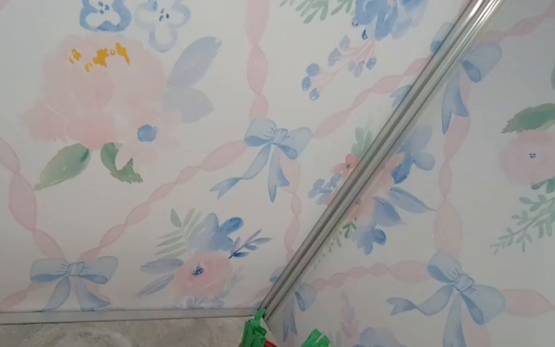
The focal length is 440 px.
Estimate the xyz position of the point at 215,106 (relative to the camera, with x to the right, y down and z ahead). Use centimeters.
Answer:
(-9.9, -9.0, 68.1)

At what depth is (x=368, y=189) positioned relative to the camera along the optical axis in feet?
3.121

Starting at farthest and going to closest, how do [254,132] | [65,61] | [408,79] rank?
[408,79]
[254,132]
[65,61]

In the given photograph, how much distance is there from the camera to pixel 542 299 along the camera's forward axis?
699 mm

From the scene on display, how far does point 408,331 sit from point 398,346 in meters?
0.035

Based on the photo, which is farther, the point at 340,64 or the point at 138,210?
the point at 340,64

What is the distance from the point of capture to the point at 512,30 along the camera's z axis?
82.4 cm

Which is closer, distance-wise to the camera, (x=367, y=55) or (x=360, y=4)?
(x=360, y=4)

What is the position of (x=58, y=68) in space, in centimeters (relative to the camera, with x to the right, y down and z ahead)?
(-26.5, -11.5, 52.7)

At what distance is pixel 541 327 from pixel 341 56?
1.664ft

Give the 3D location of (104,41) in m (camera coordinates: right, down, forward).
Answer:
(-0.213, -0.147, 0.543)

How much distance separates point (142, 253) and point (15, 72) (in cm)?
35.5

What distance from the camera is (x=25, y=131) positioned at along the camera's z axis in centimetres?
53.8

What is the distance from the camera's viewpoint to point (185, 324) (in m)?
0.833

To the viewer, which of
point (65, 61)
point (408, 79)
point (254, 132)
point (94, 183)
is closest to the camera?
point (65, 61)

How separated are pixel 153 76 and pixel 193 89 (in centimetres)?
6.4

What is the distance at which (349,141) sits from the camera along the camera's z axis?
895 mm

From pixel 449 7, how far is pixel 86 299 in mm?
797

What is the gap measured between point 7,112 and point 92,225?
0.210 m

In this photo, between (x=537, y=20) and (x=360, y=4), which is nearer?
(x=360, y=4)

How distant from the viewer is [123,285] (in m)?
0.766

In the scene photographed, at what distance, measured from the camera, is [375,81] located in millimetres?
842

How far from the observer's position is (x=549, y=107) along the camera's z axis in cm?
75.8
